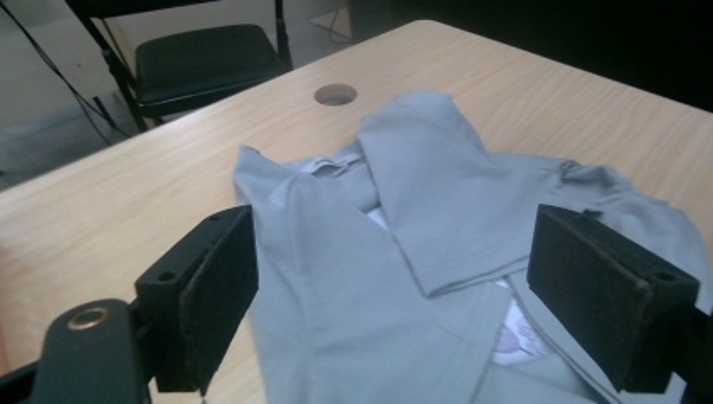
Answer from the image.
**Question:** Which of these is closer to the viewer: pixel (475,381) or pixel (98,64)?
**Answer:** Pixel (475,381) is closest.

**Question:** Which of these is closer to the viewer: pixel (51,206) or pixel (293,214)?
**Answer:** Pixel (293,214) is closest.

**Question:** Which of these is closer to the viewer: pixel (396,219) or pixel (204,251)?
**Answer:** Pixel (204,251) is closest.

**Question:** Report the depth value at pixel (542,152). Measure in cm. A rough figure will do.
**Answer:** Approximately 34 centimetres.

